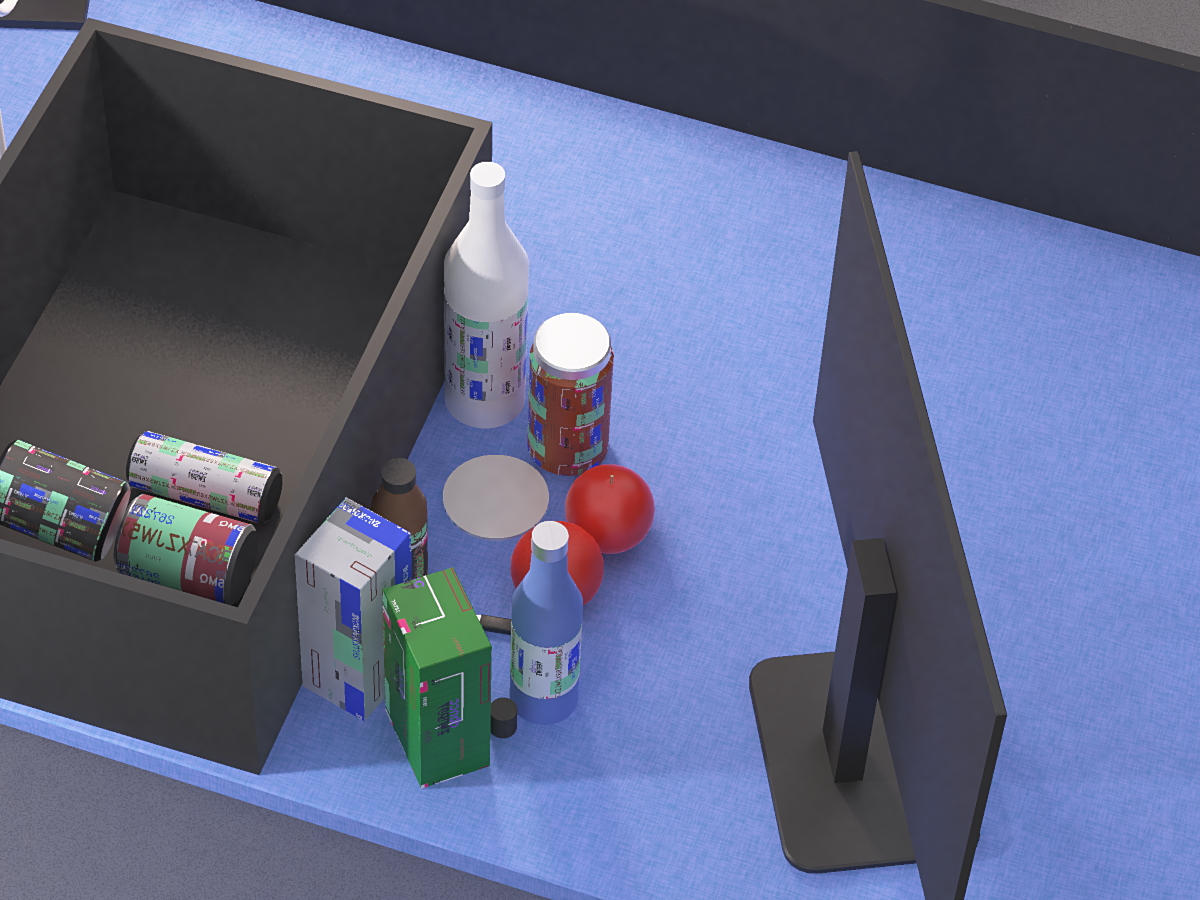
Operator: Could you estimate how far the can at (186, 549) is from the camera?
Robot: 9.4 ft from the camera.
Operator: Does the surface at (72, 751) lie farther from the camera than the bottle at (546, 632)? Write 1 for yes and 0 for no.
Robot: 1
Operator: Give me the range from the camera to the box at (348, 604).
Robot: The camera is 8.9 ft from the box at (348, 604).
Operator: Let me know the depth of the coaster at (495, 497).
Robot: It's roughly 9.8 ft from the lens.
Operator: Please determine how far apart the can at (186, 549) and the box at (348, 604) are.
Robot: About 0.7 ft.
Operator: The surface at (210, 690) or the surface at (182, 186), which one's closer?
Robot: The surface at (210, 690) is the nearer one.
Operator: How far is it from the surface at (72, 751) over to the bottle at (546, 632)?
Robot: Roughly 3.5 ft in a straight line.
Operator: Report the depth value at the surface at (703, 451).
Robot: Depth: 10.0 ft.
